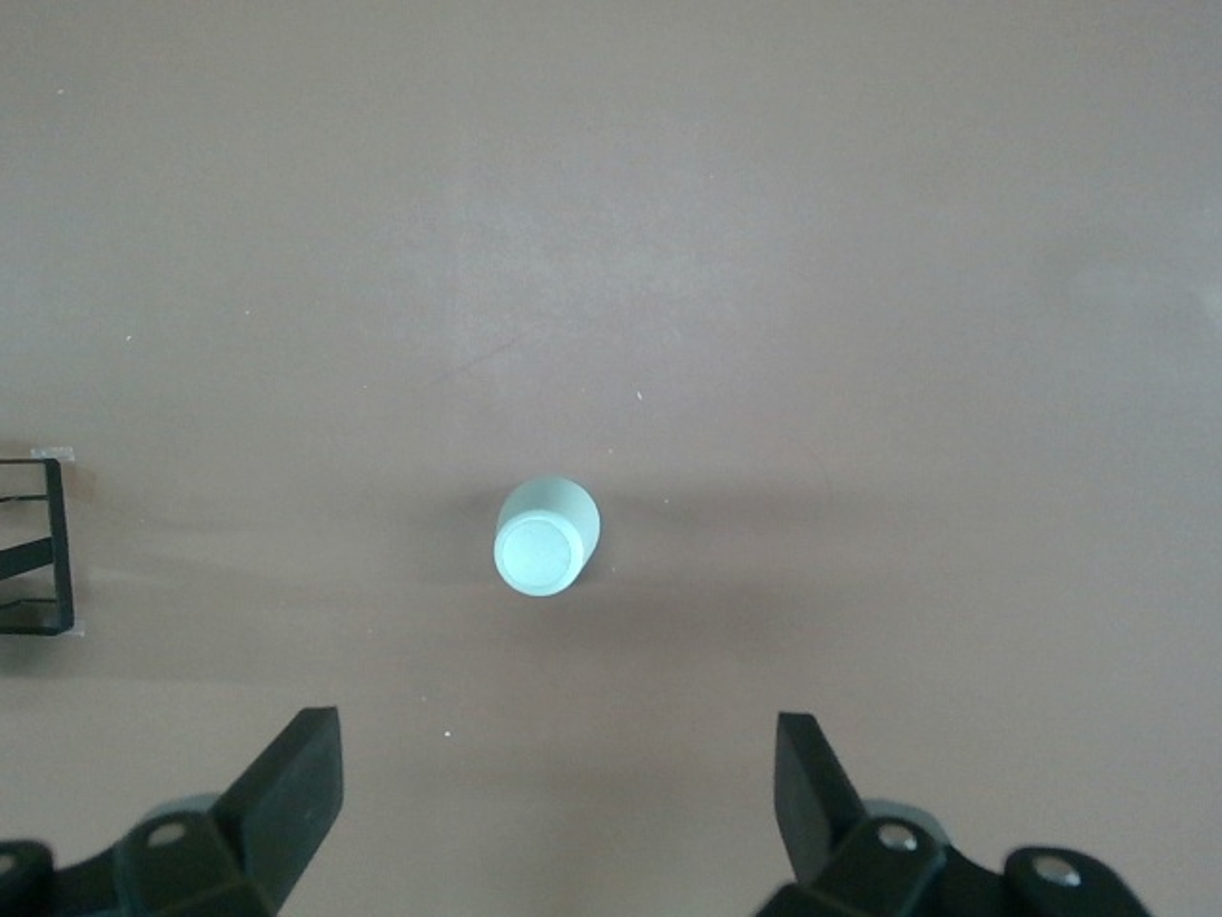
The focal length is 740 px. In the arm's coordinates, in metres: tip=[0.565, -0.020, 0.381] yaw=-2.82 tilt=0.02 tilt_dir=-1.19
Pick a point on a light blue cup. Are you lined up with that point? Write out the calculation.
Light blue cup: pixel (548, 524)
Where the gripper would land: (597, 493)
Gap right in the picture ≈ -0.028 m
Gap up in the picture ≈ -0.007 m
Picture right, in the arm's axes = (cos(yaw), sin(yaw)) = (cos(-2.82), sin(-2.82)) = (-0.949, -0.316)
Picture up, in the arm's axes = (-sin(yaw), cos(yaw)) = (0.316, -0.949)
Move = gap right × picture right + gap up × picture up = -0.028 × (-0.949, -0.316) + (-0.007) × (0.316, -0.949) = (0.024, 0.015) m
New position = tip + move = (0.565, -0.020) + (0.024, 0.015) = (0.589, -0.005) m
Length of the move = √(0.024² + 0.015²) = 0.028 m
Lined up (within 0.02 m)? 0.028 ≥ 0.02, so no
